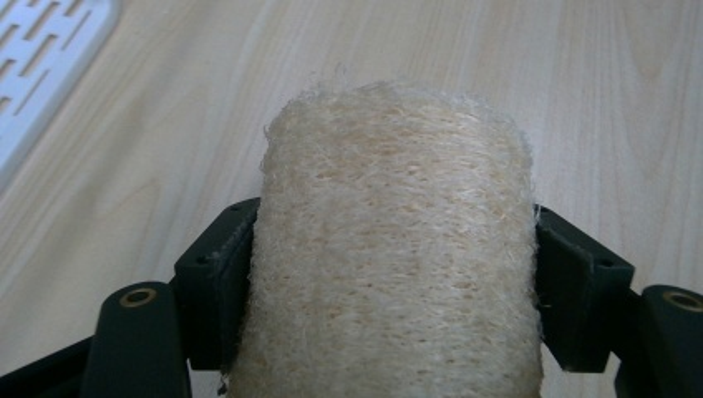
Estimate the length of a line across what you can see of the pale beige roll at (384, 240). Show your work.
Real size ≈ 5.9 cm
Endpoints: (256, 240), (534, 240)
Size in pixels = 534 − 256 = 278 px
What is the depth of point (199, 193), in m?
0.127
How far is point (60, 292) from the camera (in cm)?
11.6
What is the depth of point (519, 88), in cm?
14.1
